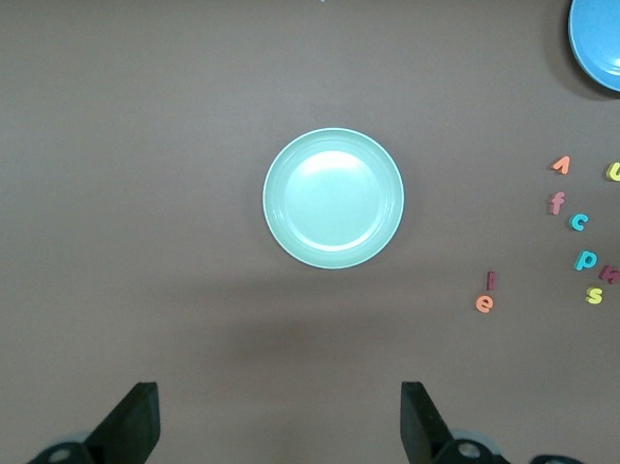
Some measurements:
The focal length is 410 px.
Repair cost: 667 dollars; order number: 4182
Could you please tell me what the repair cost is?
667 dollars
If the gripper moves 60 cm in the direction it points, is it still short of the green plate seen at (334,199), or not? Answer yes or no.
No
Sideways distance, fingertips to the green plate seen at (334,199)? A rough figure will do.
That's 5 cm to the right.
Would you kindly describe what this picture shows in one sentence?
A mint-green plate lies near the middle of a plain grey-brown surface, with small colourful letters to its right, part of a blue plate in the top right corner, and two dark gripper fingers at the bottom edge.
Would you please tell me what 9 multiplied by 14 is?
9 multiplied by 14 is 126.
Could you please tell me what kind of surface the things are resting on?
A plain grey-brown surface
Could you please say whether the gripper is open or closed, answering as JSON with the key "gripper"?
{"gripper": "open"}
